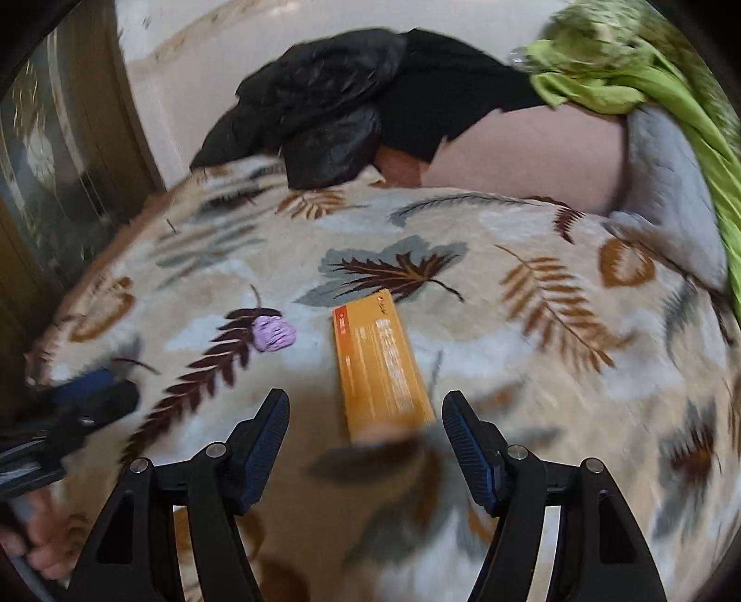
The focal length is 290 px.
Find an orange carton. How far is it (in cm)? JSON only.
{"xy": [387, 404], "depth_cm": 15.2}
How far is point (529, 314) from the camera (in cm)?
20.8
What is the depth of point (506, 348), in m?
0.19
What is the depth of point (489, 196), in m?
0.37
